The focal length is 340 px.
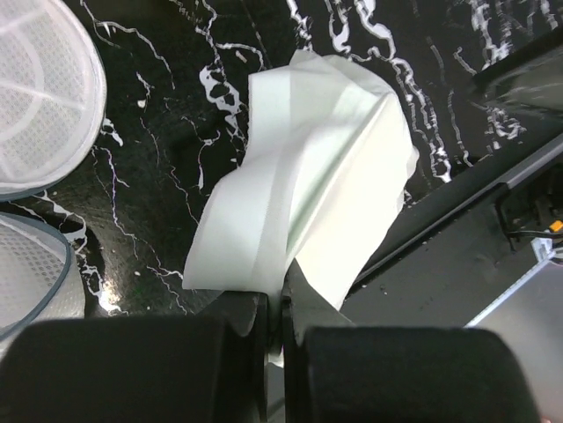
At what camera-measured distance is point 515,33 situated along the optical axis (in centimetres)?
39.6

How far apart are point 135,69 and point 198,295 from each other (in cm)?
18.6

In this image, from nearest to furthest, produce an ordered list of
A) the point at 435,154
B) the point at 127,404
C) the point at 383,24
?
the point at 127,404, the point at 383,24, the point at 435,154

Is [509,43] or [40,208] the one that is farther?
[509,43]

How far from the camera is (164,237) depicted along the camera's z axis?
276mm

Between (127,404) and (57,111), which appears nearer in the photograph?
(127,404)

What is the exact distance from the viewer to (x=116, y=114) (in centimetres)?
25.8

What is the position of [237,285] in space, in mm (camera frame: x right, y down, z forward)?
(-13, 20, 100)

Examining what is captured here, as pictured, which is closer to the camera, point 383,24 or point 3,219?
point 3,219

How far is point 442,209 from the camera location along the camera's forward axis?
1.246 ft

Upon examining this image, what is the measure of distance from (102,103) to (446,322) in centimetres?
39.8

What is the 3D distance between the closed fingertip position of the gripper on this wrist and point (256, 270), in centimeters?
4.8

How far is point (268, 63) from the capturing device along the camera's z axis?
0.970 ft

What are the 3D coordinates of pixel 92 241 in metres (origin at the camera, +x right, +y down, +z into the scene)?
(-0.144, 0.021, 0.258)

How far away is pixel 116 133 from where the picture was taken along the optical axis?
259mm

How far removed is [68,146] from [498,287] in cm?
46.5

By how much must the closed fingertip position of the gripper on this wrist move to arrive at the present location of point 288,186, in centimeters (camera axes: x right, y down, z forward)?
(0.4, -2.9, -3.7)

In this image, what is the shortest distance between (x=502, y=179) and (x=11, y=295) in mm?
483

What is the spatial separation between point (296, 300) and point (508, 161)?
1.398 ft

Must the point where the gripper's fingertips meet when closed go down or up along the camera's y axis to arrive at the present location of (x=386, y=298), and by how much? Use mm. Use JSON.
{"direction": "down", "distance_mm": 67}

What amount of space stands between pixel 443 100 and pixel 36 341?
0.410 m

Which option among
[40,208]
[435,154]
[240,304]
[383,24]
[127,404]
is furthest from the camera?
[435,154]

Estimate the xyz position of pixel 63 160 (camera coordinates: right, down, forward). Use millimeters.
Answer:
(-155, -38, 240)

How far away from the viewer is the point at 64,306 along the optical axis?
199 mm

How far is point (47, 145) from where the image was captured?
0.769ft

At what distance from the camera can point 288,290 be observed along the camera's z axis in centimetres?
9.8

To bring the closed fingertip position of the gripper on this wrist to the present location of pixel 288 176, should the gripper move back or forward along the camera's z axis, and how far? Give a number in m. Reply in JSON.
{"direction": "back", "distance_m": 0.036}
